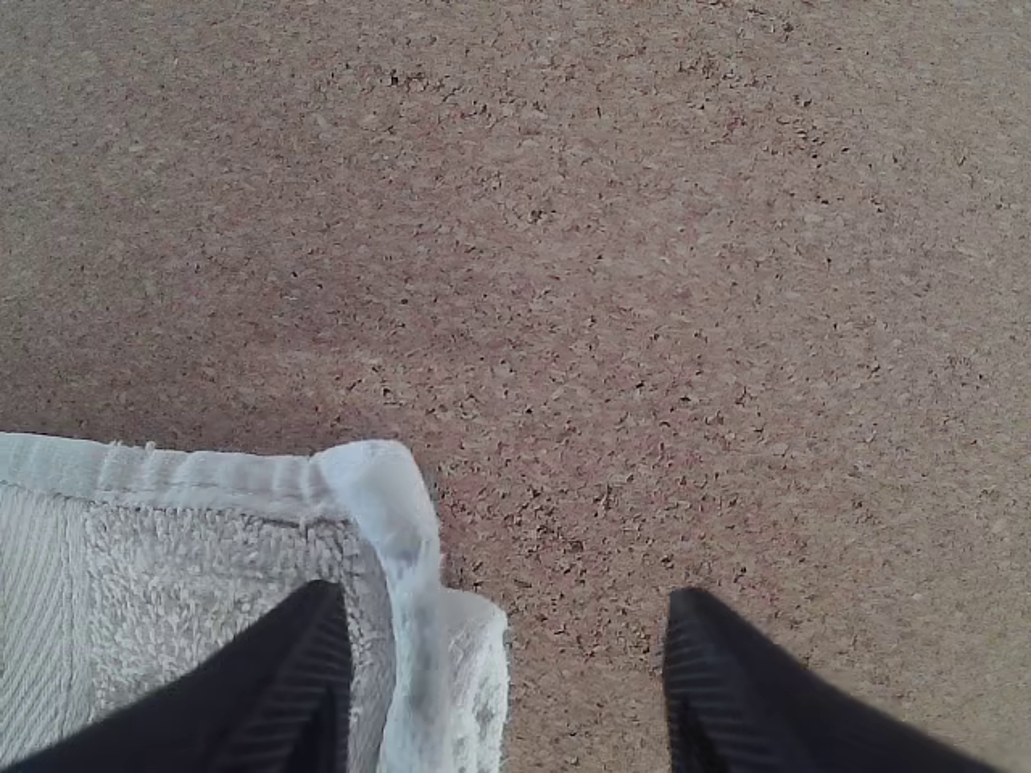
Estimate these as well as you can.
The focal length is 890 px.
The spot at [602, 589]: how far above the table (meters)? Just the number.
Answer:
0.00
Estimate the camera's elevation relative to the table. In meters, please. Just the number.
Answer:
0.14
